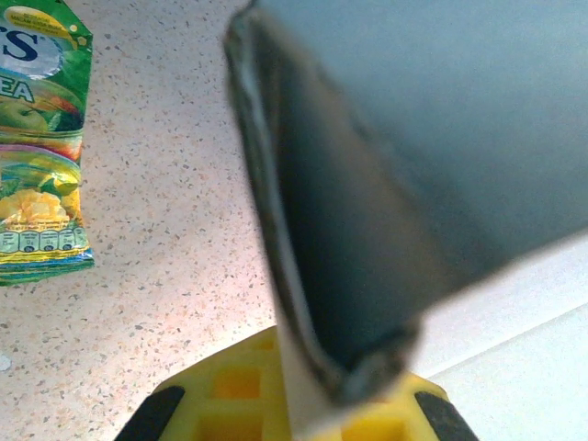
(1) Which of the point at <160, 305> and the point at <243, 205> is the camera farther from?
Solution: the point at <243, 205>
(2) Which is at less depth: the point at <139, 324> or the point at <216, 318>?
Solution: the point at <139, 324>
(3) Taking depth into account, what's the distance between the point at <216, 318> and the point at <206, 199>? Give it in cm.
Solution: 9.5 cm
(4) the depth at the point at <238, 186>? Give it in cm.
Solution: 31.4 cm
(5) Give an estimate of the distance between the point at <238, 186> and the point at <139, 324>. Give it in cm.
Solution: 13.6 cm
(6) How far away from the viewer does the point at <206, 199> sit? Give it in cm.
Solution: 29.1 cm
